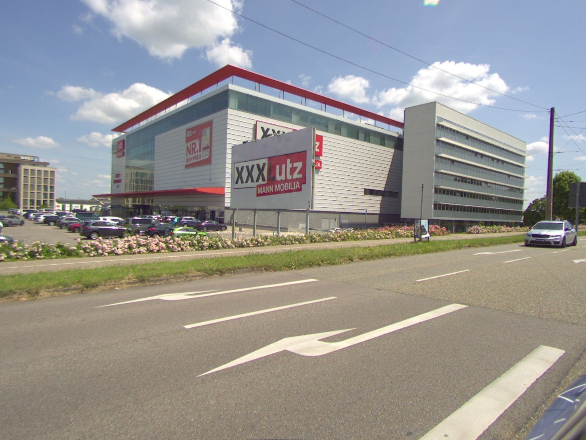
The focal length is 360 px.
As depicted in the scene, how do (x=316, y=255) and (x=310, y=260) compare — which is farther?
(x=316, y=255)

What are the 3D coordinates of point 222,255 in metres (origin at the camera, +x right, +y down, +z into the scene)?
(-2.34, 1.11, 11.88)

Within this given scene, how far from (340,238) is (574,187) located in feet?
123

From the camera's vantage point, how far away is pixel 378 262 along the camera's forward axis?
12061mm

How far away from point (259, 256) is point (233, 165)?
48.3 feet

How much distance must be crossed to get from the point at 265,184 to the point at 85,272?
14.9 m

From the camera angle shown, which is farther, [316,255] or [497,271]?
[316,255]

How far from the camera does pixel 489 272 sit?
33.0ft

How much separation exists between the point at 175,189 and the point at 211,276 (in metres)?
61.7

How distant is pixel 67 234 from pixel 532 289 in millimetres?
43055

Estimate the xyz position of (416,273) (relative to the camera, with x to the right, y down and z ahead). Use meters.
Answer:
(3.29, 1.38, 9.87)

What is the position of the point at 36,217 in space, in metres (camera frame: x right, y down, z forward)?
(-41.86, -0.36, 57.35)

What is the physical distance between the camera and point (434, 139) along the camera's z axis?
80045 millimetres

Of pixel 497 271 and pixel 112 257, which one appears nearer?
pixel 497 271

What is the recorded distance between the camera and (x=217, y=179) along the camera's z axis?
66.6 metres

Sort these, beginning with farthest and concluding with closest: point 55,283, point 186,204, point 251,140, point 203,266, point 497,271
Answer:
point 186,204, point 251,140, point 497,271, point 203,266, point 55,283

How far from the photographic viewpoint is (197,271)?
8905 mm

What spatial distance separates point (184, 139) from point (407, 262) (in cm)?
7253

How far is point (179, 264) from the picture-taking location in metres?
9.34

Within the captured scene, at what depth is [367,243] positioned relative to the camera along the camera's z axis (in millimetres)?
17845

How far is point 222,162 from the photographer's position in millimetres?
65224

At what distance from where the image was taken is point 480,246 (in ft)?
61.3

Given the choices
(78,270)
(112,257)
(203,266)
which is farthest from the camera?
(112,257)
